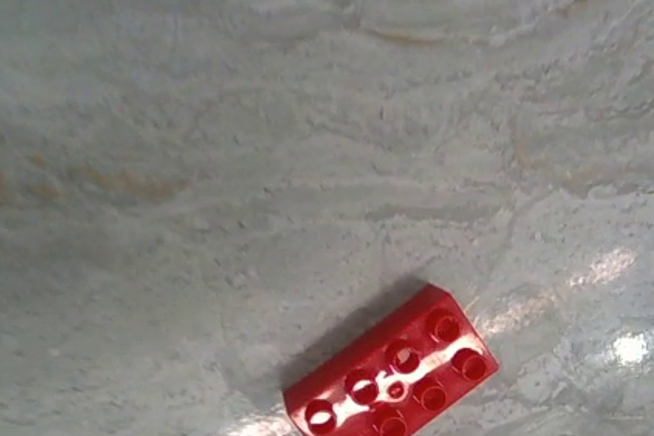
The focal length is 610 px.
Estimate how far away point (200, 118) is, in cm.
18.9
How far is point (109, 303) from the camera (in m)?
0.192
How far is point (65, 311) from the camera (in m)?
0.190
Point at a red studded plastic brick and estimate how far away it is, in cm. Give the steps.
Location: (422, 357)
Edges: (357, 339), (421, 426)
Span in the image = sqrt((421 - 357)^2 + (426 - 339)^2) = 108 px
Physical span ≈ 3.5 cm
Distance from the camera = focal length * physical span / span in the image = 610 * 3.5 / 108 = 19.8 cm
